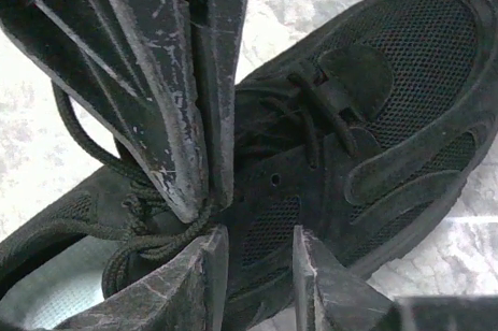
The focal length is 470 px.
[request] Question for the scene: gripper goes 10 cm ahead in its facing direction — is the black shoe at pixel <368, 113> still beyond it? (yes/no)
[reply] no
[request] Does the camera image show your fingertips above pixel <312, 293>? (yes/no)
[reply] yes
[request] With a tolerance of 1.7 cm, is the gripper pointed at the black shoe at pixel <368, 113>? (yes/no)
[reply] no
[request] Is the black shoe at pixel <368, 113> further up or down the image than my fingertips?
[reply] up
